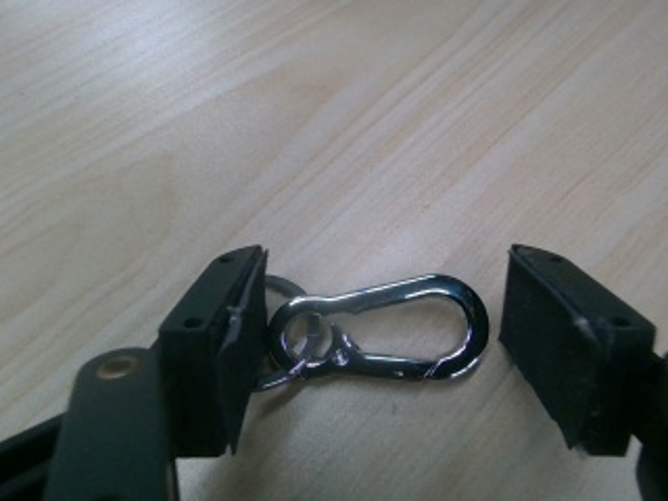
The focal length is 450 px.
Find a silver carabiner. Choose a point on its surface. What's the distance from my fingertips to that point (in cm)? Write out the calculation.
Where the fingertips would meet: at (381, 280), depth ≈ 11.4 cm
Silver carabiner: at (347, 360), depth ≈ 10.5 cm
Ahead = object depth - fingertip depth = 10.5 - 11.4 = -0.9 cm
Right of the fingertips ≈ -0.8 cm
Down from the fingertips ≈ 1.8 cm
Straight-line distance = √(ahead² + right² + down²) = √((-0.9)² + (-0.8)² + 1.8²) = 2.2 cm
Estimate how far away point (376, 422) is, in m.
0.102
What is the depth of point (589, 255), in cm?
12.0
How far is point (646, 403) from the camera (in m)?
0.066
